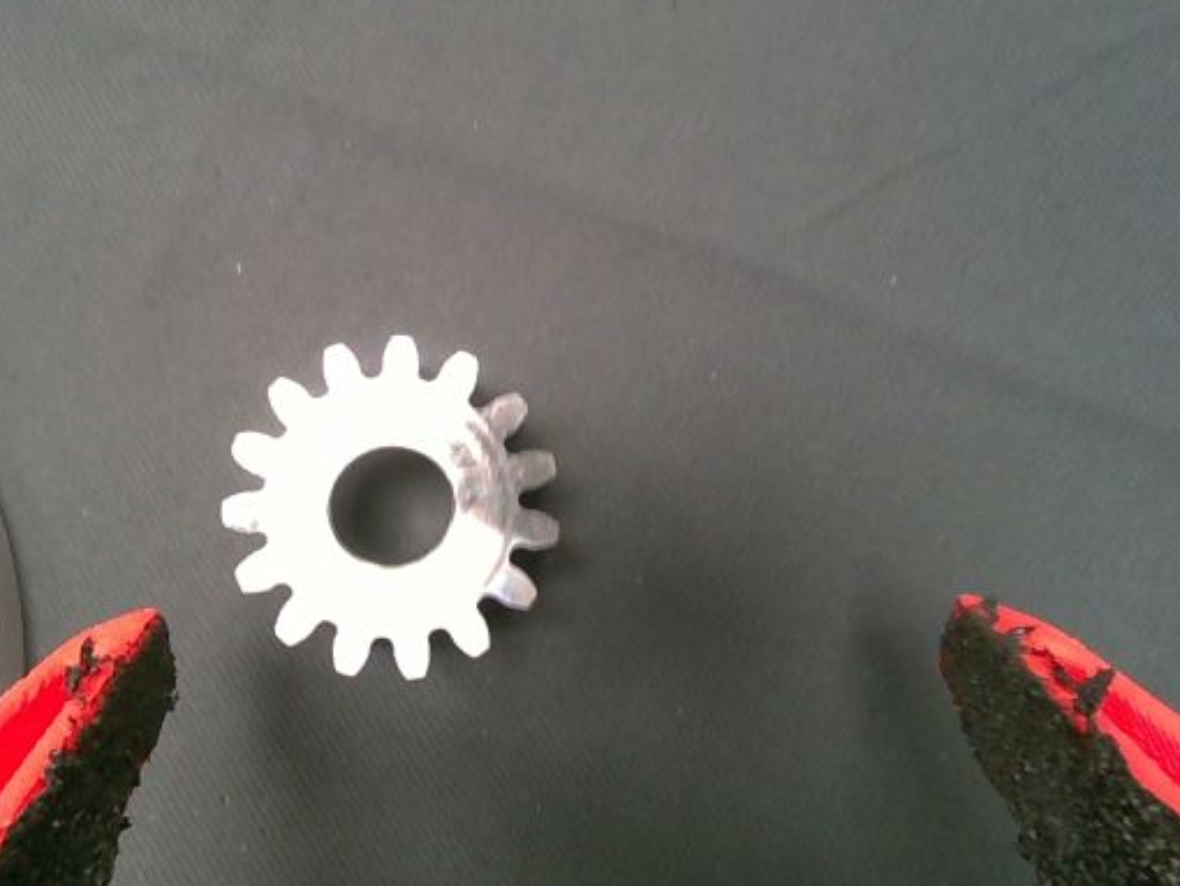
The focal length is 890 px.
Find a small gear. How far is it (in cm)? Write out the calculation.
Pixel: (366, 415)
Endpoints: (223, 507), (526, 507)
Span in the image = 526 − 223 = 303 px
Physical span ≈ 3.9 cm
Depth = focal length × physical span ÷ span in the image = 890 × 3.9 ÷ 303 = 11.5 cm
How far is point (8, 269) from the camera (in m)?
0.140
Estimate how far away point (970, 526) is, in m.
0.136
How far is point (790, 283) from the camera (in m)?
0.138
